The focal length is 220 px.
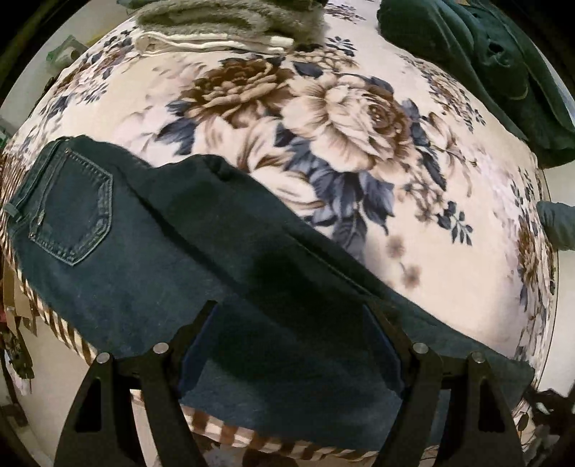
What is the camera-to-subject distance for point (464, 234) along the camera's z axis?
0.20 meters

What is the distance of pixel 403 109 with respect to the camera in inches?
9.24

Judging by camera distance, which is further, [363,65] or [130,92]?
[363,65]

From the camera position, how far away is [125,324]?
0.434 feet

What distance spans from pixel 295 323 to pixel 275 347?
2.3cm

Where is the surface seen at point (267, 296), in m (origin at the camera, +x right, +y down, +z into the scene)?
(-0.015, 0.037, 0.153)

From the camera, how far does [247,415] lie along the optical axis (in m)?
0.13

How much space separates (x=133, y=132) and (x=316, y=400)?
0.33m

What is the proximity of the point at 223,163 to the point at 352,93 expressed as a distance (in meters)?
0.20

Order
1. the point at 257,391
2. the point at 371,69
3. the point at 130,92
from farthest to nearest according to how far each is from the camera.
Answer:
the point at 371,69, the point at 130,92, the point at 257,391

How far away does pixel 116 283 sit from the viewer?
0.447 ft

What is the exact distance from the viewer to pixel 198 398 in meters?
0.13

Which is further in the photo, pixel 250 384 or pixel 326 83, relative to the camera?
pixel 326 83

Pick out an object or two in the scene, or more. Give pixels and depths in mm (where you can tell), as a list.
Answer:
- dark green garment (484, 60)
- floral blanket (359, 125): 215 mm

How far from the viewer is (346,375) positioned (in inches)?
5.62

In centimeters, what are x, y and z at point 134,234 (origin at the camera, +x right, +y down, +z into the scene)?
(-12.6, -0.9, 14.6)

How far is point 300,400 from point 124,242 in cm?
19.0

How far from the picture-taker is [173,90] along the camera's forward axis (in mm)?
200
